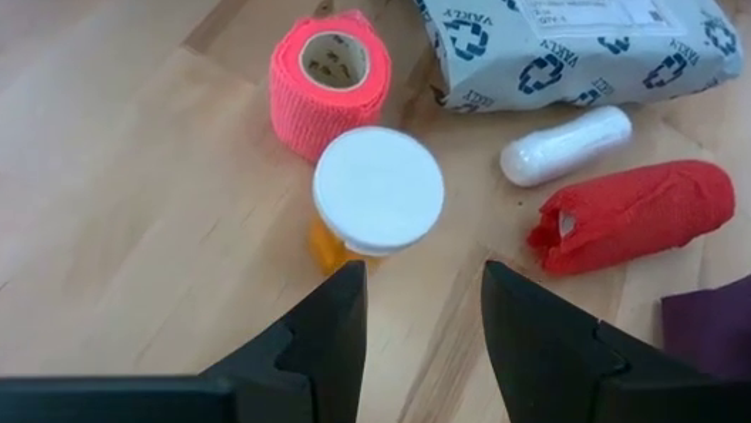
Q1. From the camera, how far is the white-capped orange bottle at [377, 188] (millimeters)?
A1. 157

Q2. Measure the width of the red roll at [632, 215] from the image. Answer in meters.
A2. 0.044

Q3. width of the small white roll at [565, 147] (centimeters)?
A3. 2.6

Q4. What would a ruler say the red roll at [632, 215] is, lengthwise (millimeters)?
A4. 119

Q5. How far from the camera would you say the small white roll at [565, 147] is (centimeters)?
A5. 24.8

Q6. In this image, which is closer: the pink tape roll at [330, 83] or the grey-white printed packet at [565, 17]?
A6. pink tape roll

